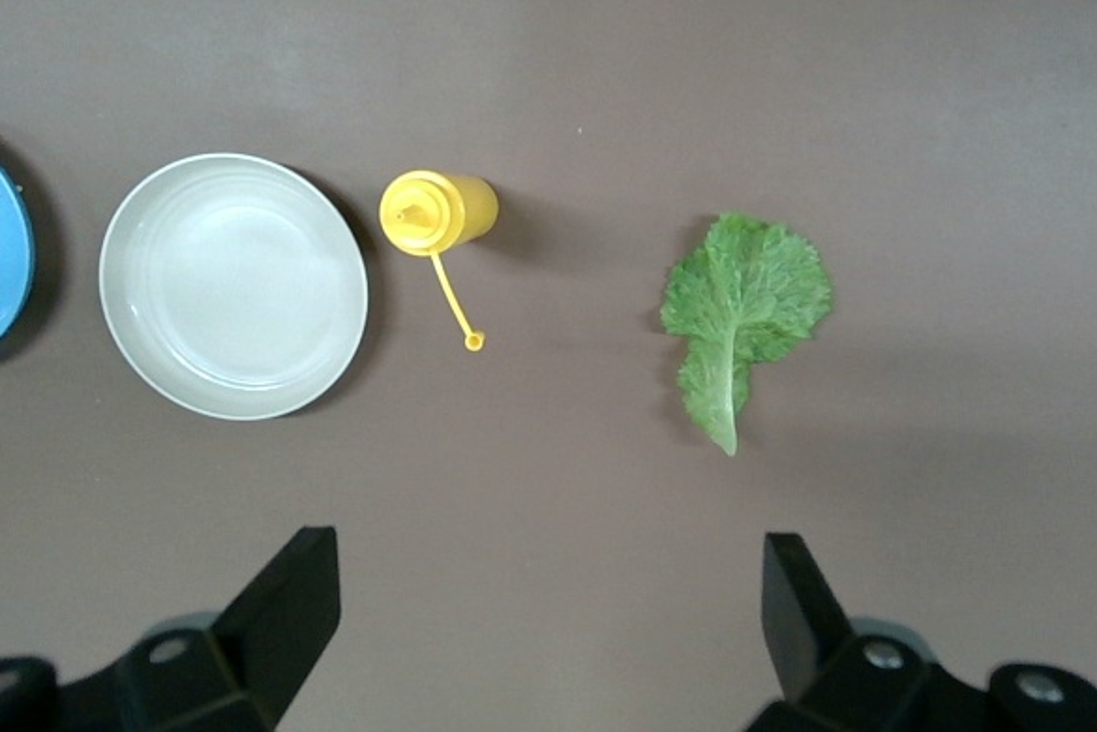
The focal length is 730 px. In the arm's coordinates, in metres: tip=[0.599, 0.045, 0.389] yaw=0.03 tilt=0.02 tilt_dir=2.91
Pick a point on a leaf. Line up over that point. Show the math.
Leaf: pixel (747, 295)
Going straight down, the gripper lands at: (596, 306)
Gap right in the image ≈ 0.110 m
Gap up in the image ≈ 0.009 m
Image right, in the arm's axes = (cos(yaw), sin(yaw)) = (cos(0.03), sin(0.03)) = (1.000, 0.030)
Image up, in the arm's axes = (-sin(yaw), cos(yaw)) = (-0.030, 1.000)
Move = gap right × image right + gap up × image up = 0.110 × (1.000, 0.030) + 0.009 × (-0.030, 1.000) = (0.110, 0.012) m
Goal = tip + move = (0.599, 0.045) + (0.110, 0.012) = (0.709, 0.057) m
Distance to move = √(0.110² + 0.012²) = 0.111 m
Lined up before the move (within 0.02 m)? 0.111 ≥ 0.02, so no
